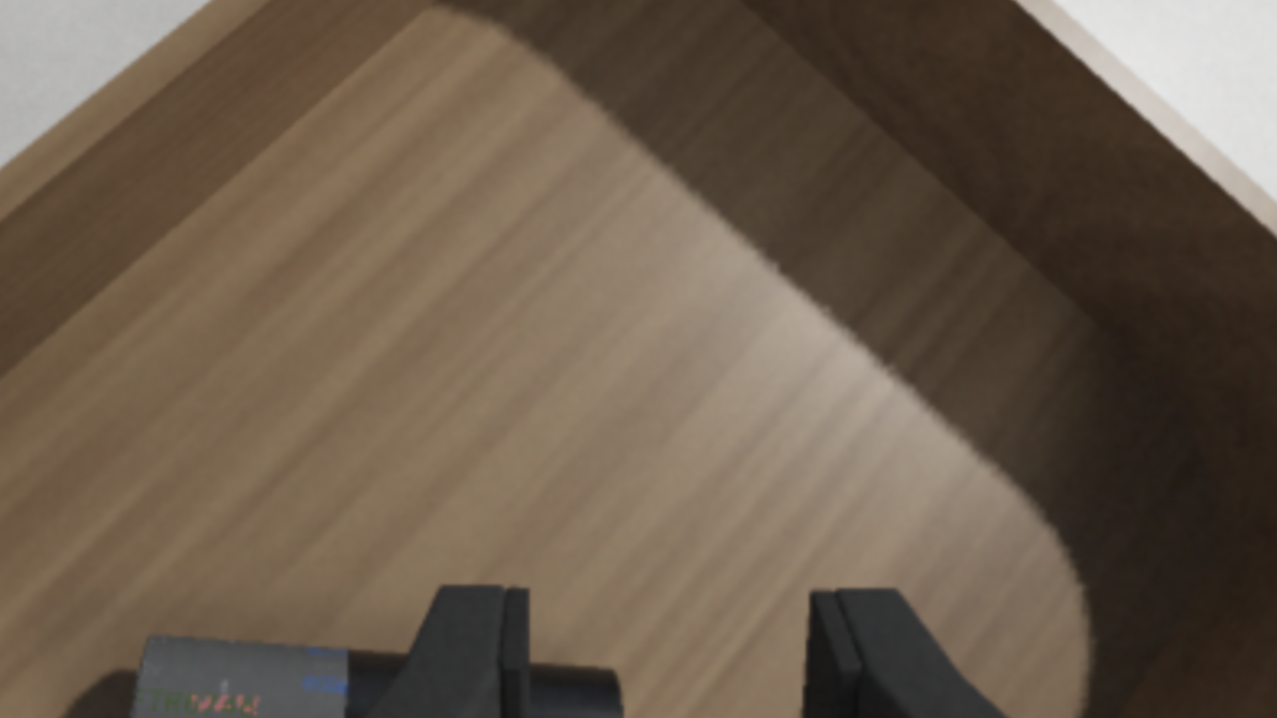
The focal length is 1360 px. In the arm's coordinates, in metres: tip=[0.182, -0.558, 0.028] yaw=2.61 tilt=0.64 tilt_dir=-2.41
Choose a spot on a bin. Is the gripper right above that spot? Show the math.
Bin: pixel (511, 326)
Where the gripper would land if lowered vertically: (538, 702)
Error right in the picture: about -0.002 m
Error up in the picture: about 0.065 m
Picture right, in the arm's axes = (cos(yaw), sin(yaw)) = (cos(2.61), sin(2.61)) = (-0.862, 0.507)
Picture up, in the arm's axes = (-sin(yaw), cos(yaw)) = (-0.507, -0.862)
Move = error right * picture right + error up * picture up = -0.002 * (-0.862, 0.507) + 0.065 * (-0.507, -0.862) = (-0.031, -0.057) m
Goal = tip + move = (0.182, -0.558) + (-0.031, -0.057) = (0.151, -0.615) m
Distance to move = sqrt((-0.031)^2 + (-0.057)^2) = 0.065 m
Lined up (within 0.02 m)? 0.065 >= 0.02, so no
